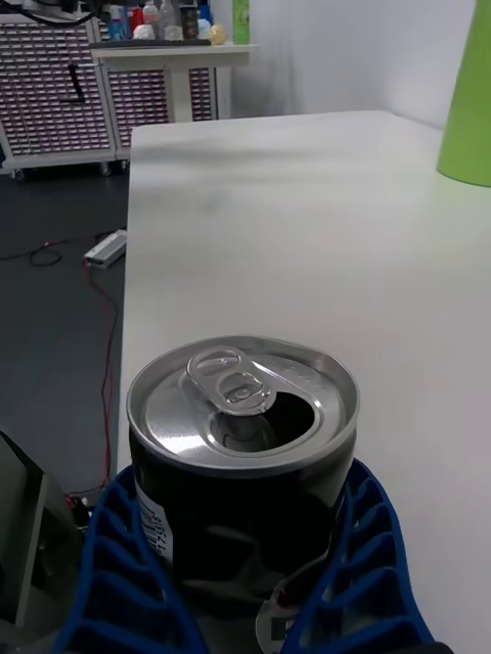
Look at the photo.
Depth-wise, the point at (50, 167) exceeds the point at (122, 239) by 1.22 m.
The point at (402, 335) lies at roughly 0.28 m from the camera.
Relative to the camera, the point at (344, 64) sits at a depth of 1.15 m.
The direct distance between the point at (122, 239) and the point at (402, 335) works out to 2.16 m.
